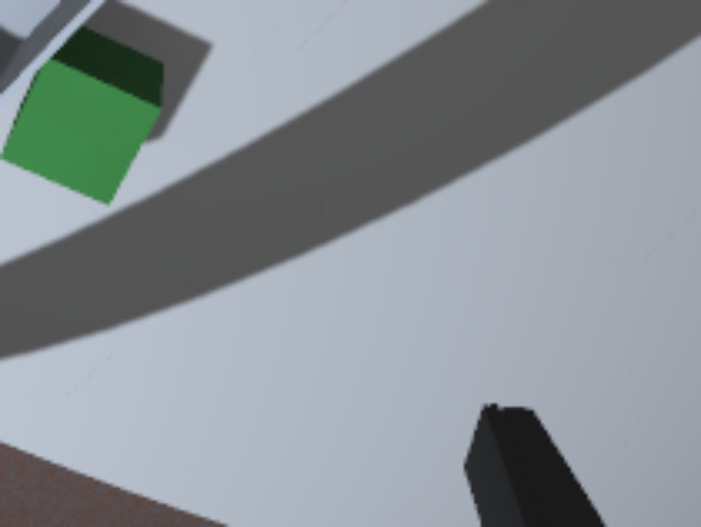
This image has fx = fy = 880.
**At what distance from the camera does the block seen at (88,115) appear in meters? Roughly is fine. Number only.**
0.36

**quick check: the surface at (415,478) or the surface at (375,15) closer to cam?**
surface at (375,15)

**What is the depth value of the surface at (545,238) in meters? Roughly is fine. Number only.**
0.52

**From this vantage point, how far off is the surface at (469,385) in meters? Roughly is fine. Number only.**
0.57

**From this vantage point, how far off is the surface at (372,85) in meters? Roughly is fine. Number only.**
0.44

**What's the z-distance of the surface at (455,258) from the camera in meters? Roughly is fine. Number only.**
0.51

